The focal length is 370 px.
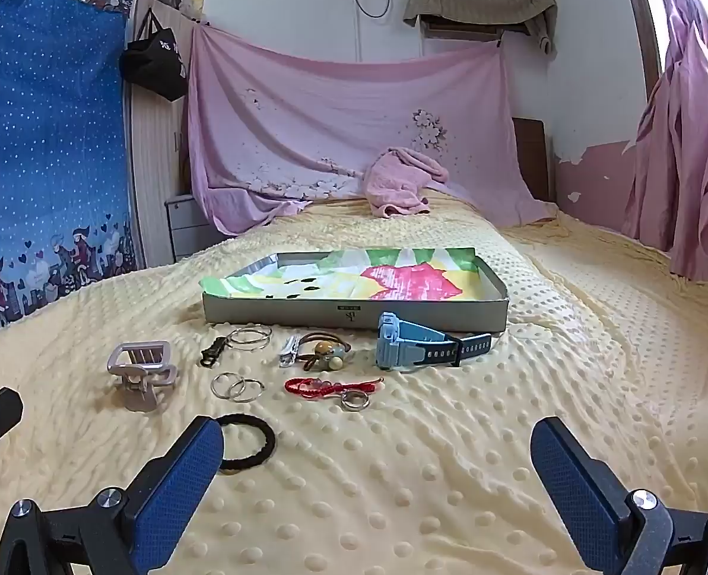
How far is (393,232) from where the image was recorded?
97.6 cm

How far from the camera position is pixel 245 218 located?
1491mm

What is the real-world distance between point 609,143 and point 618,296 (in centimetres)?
96.2

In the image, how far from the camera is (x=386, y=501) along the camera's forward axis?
0.551 feet

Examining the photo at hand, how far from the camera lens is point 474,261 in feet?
1.85

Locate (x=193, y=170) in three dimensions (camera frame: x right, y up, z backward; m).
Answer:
(-0.748, 0.551, -1.522)

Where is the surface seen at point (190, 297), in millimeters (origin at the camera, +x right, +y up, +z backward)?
(-239, -11, -498)

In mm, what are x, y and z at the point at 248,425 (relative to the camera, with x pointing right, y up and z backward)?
(-74, -94, -234)

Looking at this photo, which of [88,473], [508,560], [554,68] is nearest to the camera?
[508,560]

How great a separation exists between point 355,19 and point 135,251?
1643mm

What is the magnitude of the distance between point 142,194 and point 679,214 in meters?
1.89

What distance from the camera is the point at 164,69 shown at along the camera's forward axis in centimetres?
114.6

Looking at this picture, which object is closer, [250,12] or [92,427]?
[92,427]

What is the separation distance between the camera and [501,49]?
1584 millimetres

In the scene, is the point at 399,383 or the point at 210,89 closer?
the point at 399,383

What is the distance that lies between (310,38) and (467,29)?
85.9cm

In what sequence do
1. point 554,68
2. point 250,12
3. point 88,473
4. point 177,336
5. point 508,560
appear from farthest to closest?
point 250,12
point 554,68
point 177,336
point 88,473
point 508,560

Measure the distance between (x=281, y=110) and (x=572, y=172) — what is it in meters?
1.49

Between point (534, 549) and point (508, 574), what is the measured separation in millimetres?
20

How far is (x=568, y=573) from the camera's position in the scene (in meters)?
0.11

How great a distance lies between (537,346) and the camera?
313mm

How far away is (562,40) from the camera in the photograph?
1.31 meters

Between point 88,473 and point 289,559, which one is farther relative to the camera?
point 88,473
